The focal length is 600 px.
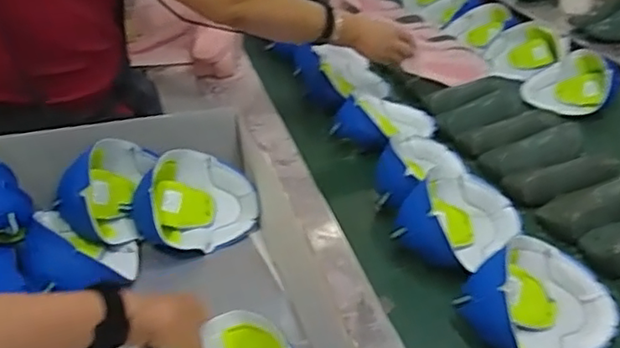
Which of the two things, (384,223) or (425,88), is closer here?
(384,223)

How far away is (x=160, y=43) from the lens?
61.76 inches

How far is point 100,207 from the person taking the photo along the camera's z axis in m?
0.849

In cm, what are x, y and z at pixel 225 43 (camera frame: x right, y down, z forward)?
(-19.2, -29.6, 137.1)

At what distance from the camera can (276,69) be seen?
1474 millimetres

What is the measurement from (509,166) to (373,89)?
36.9cm

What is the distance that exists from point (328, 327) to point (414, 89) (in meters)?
0.779

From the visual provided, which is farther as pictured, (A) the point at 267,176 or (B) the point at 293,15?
(B) the point at 293,15

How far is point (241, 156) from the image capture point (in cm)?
91.4

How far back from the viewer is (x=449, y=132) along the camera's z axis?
1.127m

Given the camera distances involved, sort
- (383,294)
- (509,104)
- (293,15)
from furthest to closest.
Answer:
1. (509,104)
2. (293,15)
3. (383,294)

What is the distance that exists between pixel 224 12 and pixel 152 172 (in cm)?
31.5

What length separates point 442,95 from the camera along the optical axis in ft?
4.020

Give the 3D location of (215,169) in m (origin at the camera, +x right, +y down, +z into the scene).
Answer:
(-0.142, -0.007, 0.909)

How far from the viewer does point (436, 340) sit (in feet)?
2.492

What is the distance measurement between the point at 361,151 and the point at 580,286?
1.483 feet

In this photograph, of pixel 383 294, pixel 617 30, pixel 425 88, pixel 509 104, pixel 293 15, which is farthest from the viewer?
pixel 617 30

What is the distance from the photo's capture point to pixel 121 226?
862mm

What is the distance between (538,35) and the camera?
4.579 ft

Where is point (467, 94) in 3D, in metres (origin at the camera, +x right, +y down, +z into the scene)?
(0.314, -0.159, 1.206)

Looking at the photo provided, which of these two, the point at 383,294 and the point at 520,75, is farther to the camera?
the point at 520,75

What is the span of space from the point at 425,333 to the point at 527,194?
0.318 metres

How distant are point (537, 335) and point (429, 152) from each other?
0.378 meters
